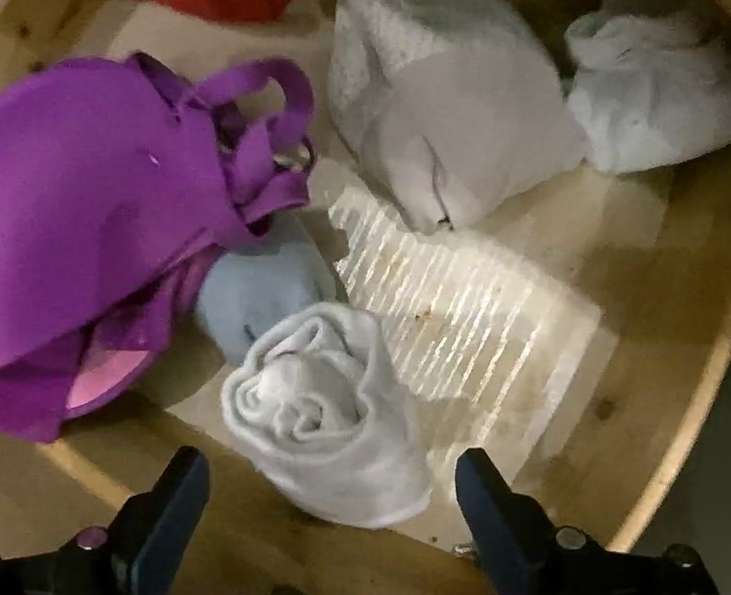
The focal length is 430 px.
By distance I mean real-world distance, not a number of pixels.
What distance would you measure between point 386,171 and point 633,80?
11.5cm

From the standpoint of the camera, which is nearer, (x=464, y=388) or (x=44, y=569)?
(x=44, y=569)

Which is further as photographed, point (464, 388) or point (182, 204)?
point (464, 388)

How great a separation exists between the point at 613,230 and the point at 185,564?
0.744 feet

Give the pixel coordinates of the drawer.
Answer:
(705, 344)

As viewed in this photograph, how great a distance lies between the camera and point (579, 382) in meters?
0.18

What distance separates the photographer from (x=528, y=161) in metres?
0.15

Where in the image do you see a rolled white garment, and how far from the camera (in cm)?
(328, 413), 11.7 cm

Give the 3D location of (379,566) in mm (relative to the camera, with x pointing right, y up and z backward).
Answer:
(8, -109, -149)

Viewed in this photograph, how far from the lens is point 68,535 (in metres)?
0.09

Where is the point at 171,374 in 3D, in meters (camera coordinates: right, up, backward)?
(-0.093, -0.036, -0.187)

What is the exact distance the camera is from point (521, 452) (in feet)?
0.60

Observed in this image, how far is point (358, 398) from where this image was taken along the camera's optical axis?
0.396 ft

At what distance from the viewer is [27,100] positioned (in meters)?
0.11

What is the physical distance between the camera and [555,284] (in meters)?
0.18

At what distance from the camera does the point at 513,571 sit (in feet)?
0.23

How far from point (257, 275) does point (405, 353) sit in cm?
8.1

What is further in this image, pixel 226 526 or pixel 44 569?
pixel 226 526
